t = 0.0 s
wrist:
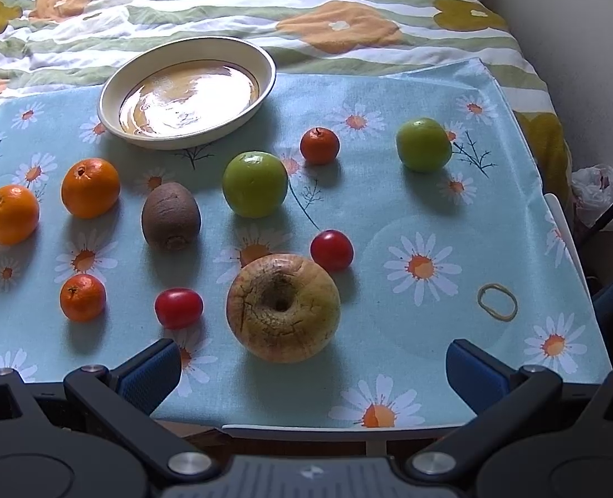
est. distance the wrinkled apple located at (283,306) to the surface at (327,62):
67.7 cm.
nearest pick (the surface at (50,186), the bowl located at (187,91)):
The surface at (50,186).
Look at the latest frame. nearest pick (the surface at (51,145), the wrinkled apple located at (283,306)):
The wrinkled apple located at (283,306).
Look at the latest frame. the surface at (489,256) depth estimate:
33.5 cm.
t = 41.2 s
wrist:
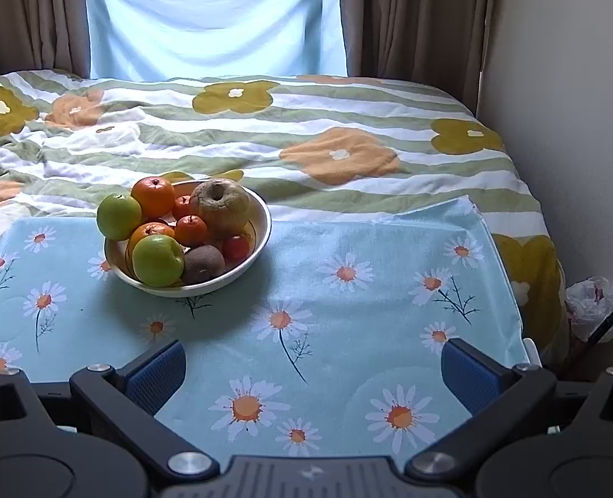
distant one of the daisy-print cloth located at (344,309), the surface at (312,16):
The surface at (312,16).
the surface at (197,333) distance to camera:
40.2 cm.
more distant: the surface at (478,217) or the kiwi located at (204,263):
The surface at (478,217).
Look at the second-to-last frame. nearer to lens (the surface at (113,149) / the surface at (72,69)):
The surface at (113,149).
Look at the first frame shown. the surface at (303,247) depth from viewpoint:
33.9 cm.
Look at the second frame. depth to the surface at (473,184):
86.3 cm.
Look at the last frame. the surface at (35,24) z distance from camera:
125.8 cm.
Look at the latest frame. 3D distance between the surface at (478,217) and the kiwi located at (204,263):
35.5 cm.
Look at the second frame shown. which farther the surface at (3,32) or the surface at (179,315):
The surface at (3,32).
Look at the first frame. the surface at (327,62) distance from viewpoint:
78.7 cm.
